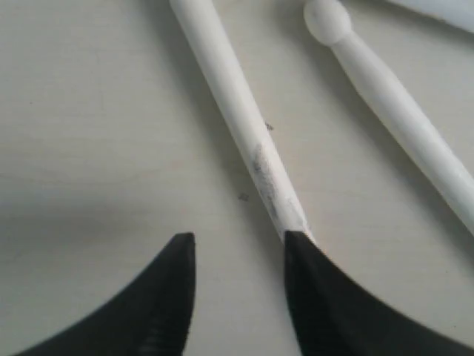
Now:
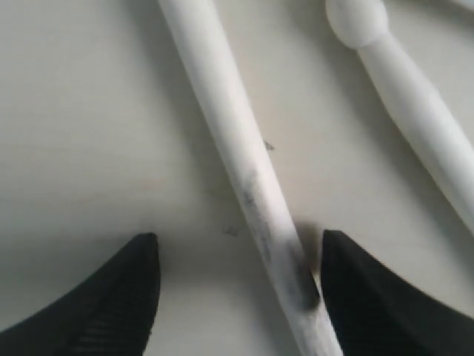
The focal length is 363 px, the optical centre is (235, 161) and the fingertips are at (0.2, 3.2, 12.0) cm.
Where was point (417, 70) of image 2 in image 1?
[376, 59]
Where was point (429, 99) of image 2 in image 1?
[388, 80]
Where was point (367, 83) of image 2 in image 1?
[341, 71]
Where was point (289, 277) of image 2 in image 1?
[291, 226]
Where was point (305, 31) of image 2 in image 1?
[290, 35]
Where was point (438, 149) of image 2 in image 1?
[398, 118]
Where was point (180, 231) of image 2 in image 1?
[203, 199]
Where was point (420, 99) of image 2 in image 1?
[381, 81]
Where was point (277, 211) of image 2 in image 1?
[279, 175]
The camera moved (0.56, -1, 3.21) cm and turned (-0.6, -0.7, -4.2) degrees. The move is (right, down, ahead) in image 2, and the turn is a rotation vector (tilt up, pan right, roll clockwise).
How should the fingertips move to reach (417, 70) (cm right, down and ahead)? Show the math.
In image 1: (376, 59)
Lens distortion: small
Corrected for the turn = (376, 59) rotated by (0.6, 0.7, 4.2) degrees = (389, 65)
Parallax in x = 389 − 417 = -28 px
Pixels from centre = 389 − 235 = 154 px
Depth = (focal length × move right − pixels from centre × move ahead) / parallax = (363 × 0.56 − 154 × 3.21) / (-28) = (203.28 − 494.34) / (-28) = -291.06 / (-28) = 10.4 cm
Right of the camera = (x − centre x) × depth / focal length = (417 − 235) × 10.4 / 363 = 5.2 cm
Down from the camera = (y − centre y) × depth / focal length = (70 − 161) × 10.4 / 363 = -2.6 cm
From the fingertips = (right, down, depth) − fingertips = (5.2, -2.6, 10.4) − (0.2, 3.2, 12.0) = (5.0, -5.8, -1.6) cm
Between the fingers? no
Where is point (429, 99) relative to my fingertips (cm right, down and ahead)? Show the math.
In image 1: (388, 80)
Lens distortion: small
Corrected for the turn = (388, 80) rotated by (0.6, 0.7, 4.2) degrees = (399, 87)
Parallax in x = 399 − 429 = -30 px
Pixels from centre = 399 − 235 = 164 px
Depth = (focal length × move right − pixels from centre × move ahead) / parallax = (363 × 0.56 − 164 × 3.21) / (-30) = (203.28 − 526.44) / (-30) = -323.16 / (-30) = 10.8 cm
Right of the camera = (x − centre x) × depth / focal length = (429 − 235) × 10.8 / 363 = 5.8 cm
Down from the camera = (y − centre y) × depth / focal length = (99 − 161) × 10.8 / 363 = -1.8 cm
From the fingertips = (right, down, depth) − fingertips = (5.8, -1.8, 10.8) − (0.2, 3.2, 12.0) = (5.6, -5.0, -1.2) cm
Between the fingers? no
